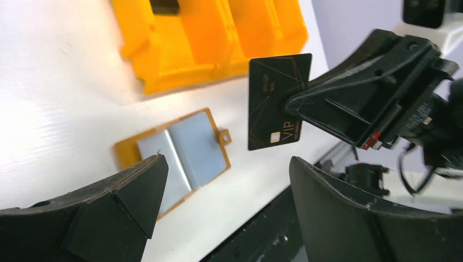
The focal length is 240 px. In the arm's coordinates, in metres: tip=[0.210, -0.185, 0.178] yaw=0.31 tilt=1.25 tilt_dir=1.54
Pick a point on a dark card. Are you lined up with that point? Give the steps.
Dark card: pixel (278, 73)
Going straight down, the gripper lands at: (127, 171)
Error right in the image ≈ 0.046 m
Error up in the image ≈ 0.071 m
Image right, in the arm's axes = (cos(yaw), sin(yaw)) = (cos(0.31), sin(0.31)) = (0.952, 0.305)
Image up, in the arm's axes = (-sin(yaw), cos(yaw)) = (-0.305, 0.952)
Move = error right · image right + error up · image up = 0.046 · (0.952, 0.305) + 0.071 · (-0.305, 0.952) = (0.022, 0.082) m
New position = tip + move = (0.210, -0.185) + (0.022, 0.082) = (0.232, -0.103) m
Length of the move = √(0.022² + 0.082²) = 0.085 m
Lined up (within 0.02 m)? 0.085 ≥ 0.02, so no
